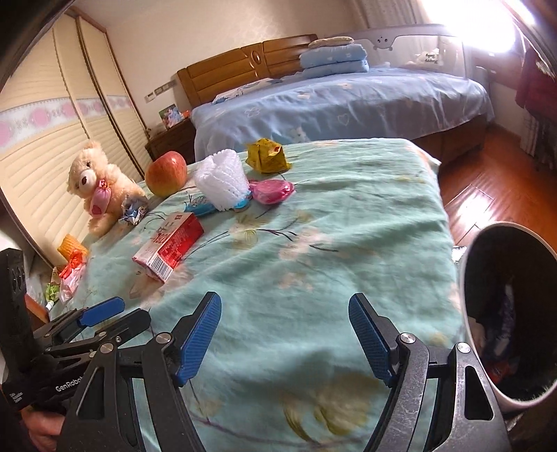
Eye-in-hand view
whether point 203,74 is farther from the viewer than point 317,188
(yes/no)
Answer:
Yes
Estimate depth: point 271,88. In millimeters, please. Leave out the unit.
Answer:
1301
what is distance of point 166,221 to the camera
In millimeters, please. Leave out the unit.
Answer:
246
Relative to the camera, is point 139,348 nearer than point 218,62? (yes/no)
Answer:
Yes
